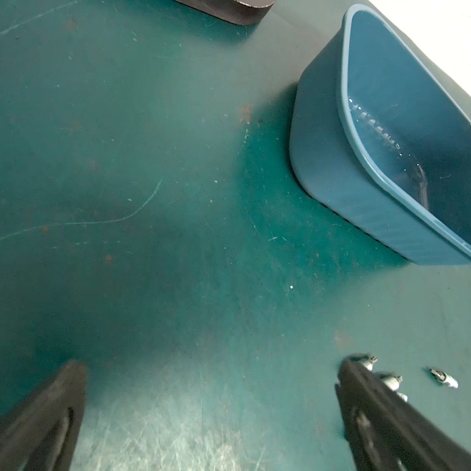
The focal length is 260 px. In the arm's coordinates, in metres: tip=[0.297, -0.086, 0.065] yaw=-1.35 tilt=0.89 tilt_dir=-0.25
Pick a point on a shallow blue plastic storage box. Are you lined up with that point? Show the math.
Shallow blue plastic storage box: pixel (388, 154)
Going straight down, the gripper lands at: (165, 358)
Offset right in the image ≈ 0.250 m
Offset up in the image ≈ 0.183 m
Image right, in the arm's axes = (cos(yaw), sin(yaw)) = (cos(-1.35), sin(-1.35)) = (0.219, -0.976)
Image up, in the arm's axes = (-sin(yaw), cos(yaw)) = (0.976, 0.219)
Move = offset right · image right + offset up · image up = 0.250 · (0.219, -0.976) + 0.183 · (0.976, 0.219) = (0.233, -0.204) m
New position = tip + move = (0.297, -0.086) + (0.233, -0.204) = (0.530, -0.290) m
Distance to move = √(0.233² + (-0.204)²) = 0.310 m
Lined up (within 0.02 m)? 0.310 ≥ 0.02, so no
